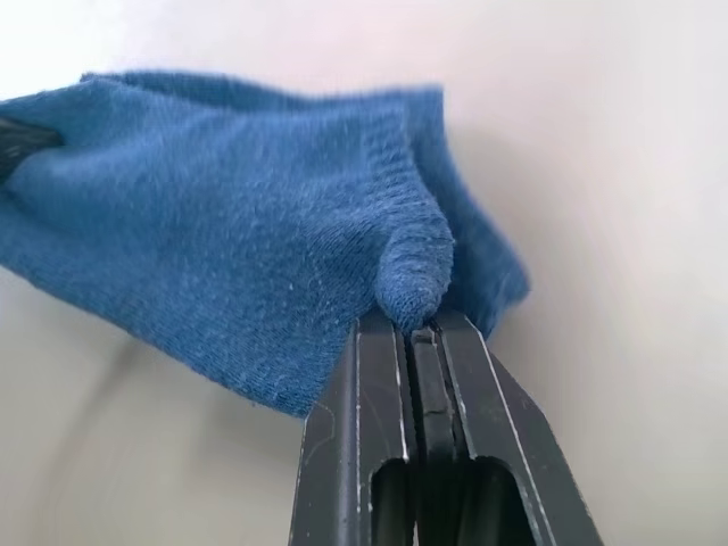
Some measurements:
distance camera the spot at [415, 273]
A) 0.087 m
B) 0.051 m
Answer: A
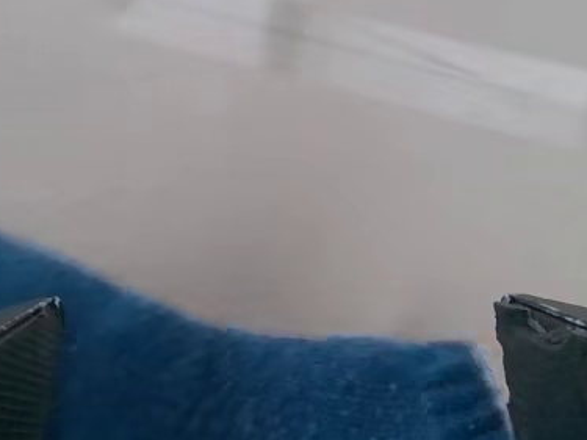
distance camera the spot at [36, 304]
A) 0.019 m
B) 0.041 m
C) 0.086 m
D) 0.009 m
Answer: C
